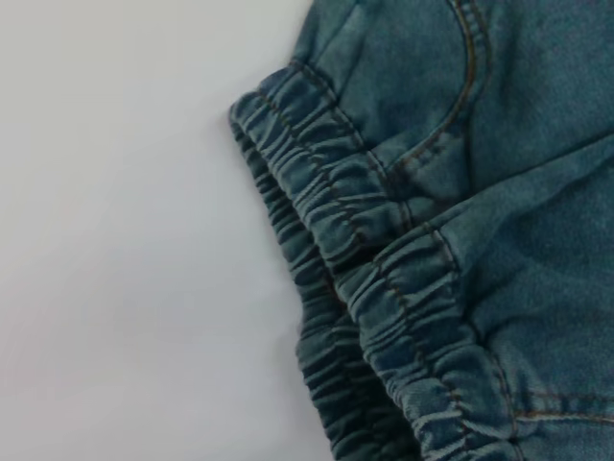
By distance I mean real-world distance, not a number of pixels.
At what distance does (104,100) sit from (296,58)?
0.101 meters

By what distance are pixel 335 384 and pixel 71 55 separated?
0.211 m

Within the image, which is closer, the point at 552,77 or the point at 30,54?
the point at 552,77

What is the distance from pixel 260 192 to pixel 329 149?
39mm

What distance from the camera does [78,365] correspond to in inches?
11.01

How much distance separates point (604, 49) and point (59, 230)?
259 mm

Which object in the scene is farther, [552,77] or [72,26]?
[72,26]

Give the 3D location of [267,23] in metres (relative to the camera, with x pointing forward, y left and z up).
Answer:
(0.284, 0.016, 0.101)

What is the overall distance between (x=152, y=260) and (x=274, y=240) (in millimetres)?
60

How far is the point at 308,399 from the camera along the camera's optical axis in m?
0.257

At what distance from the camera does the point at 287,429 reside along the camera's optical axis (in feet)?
0.845

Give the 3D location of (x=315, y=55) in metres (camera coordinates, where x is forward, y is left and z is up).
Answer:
(0.267, -0.007, 0.081)

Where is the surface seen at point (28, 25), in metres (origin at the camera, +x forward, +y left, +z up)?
(0.309, 0.143, 0.109)

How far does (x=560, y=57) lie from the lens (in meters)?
0.243

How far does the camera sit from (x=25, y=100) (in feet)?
0.995

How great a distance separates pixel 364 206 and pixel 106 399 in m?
0.150

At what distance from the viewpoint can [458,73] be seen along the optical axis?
25.5 cm

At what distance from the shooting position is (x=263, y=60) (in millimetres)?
282

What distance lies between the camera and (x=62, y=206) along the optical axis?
291mm

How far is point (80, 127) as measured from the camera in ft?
0.969
